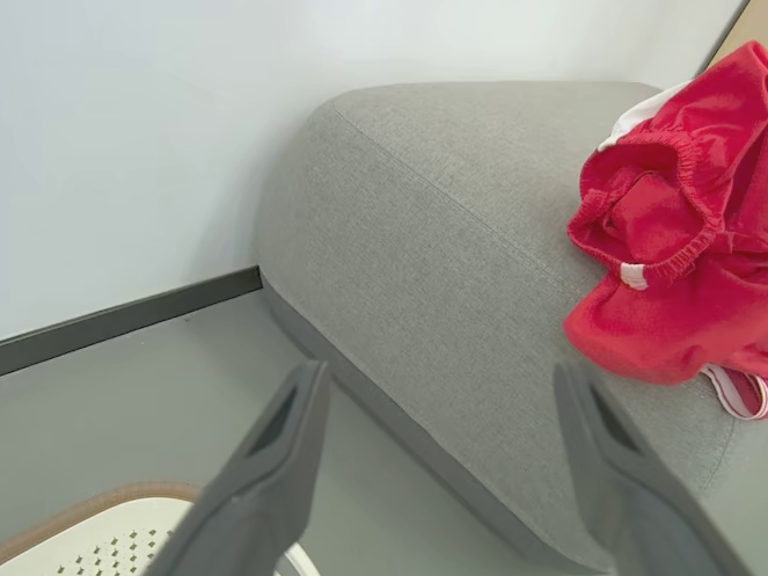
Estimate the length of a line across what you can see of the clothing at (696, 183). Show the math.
Real size ≈ 22.4 cm
Edges: (688, 379), (702, 74)
Apparent size = sqrt((702 - 688)^2 + (379 - 74)^2) = 305 px
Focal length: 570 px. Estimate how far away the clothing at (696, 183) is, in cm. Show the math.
Distance from the camera = focal length * real size / apparent size = 570 * 22.4 / 305 = 41.9 cm
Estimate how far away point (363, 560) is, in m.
0.574
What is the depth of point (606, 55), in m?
1.144
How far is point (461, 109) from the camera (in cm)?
61.1
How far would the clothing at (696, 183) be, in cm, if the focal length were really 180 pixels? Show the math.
Distance from the camera = focal length * real size / apparent size = 180 * 22.4 / 305 = 13.2 cm
